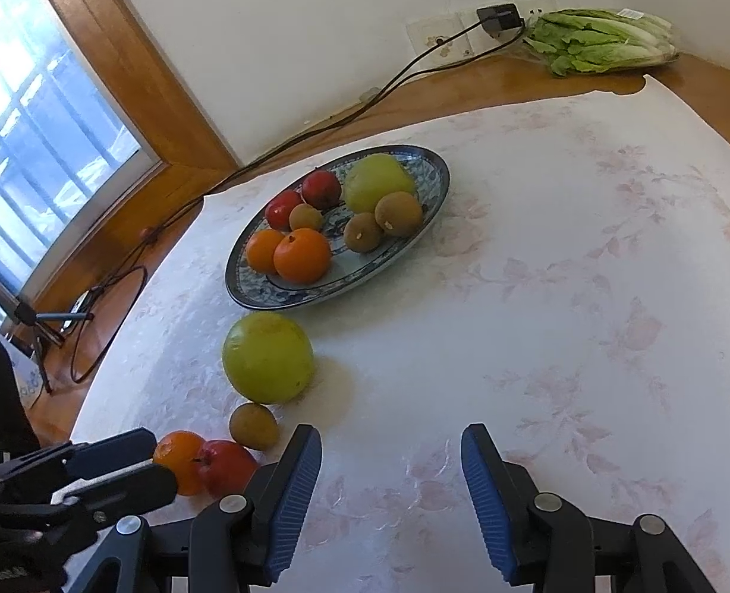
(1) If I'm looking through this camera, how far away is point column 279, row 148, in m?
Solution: Close to 0.503 meters.
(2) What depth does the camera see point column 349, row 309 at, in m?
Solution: Its depth is about 0.208 meters.
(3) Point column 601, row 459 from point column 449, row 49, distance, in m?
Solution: My estimate is 0.595 meters.
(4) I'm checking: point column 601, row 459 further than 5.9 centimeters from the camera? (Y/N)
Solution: Y
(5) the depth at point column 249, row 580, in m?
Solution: Point column 249, row 580 sits about 0.056 meters away.
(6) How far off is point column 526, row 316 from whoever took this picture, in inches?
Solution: I'd estimate 6.1 inches.
